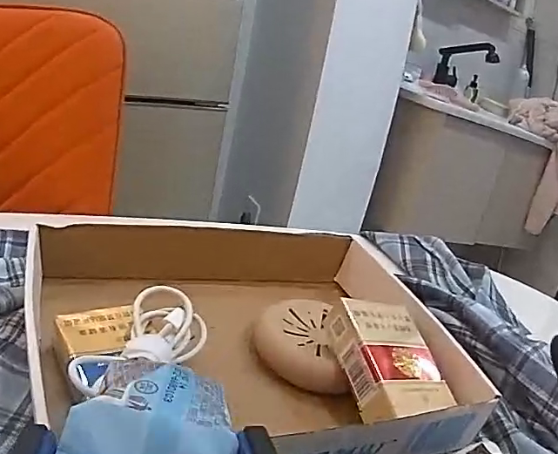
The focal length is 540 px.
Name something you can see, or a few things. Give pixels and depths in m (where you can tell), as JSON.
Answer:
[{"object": "cardboard box", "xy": [46, 313]}, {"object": "blue face mask pack", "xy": [144, 447], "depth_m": 0.098}]

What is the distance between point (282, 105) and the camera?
1.436 metres

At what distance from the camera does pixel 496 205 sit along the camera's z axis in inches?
67.27

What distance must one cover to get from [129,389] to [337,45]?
123.9 centimetres

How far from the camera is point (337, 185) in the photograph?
4.613ft

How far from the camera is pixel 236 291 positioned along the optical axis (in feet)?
1.233

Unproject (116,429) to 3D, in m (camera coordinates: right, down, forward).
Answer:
(-0.032, 0.041, 0.099)

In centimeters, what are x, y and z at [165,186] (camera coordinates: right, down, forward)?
(-23.9, -8.9, 112.7)

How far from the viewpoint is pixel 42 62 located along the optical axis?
1.477 feet

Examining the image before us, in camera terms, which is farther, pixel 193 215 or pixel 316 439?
pixel 193 215

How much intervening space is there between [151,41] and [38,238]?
787 millimetres

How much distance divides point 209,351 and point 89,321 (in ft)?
0.249

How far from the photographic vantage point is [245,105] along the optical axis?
5.390ft

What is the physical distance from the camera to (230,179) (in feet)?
5.723

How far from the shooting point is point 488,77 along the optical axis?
6.436 ft

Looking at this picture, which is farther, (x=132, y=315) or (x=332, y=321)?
(x=332, y=321)

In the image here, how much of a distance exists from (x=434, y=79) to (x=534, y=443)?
5.793 feet

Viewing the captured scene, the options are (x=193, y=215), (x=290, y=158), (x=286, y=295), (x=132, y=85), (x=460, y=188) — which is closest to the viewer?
(x=286, y=295)
